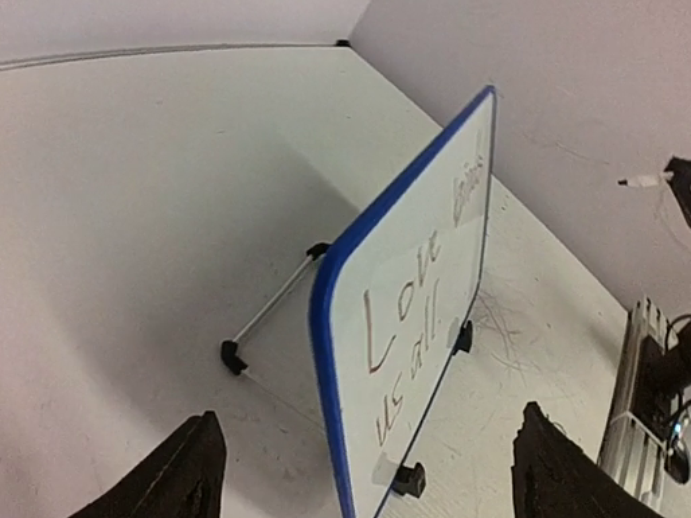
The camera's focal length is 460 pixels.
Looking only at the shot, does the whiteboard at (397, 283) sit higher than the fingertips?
yep
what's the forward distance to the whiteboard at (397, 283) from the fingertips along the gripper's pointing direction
3.9 inches
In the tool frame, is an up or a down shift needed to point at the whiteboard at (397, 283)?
down
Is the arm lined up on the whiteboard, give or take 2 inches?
yep
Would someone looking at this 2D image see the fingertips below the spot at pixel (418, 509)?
nope
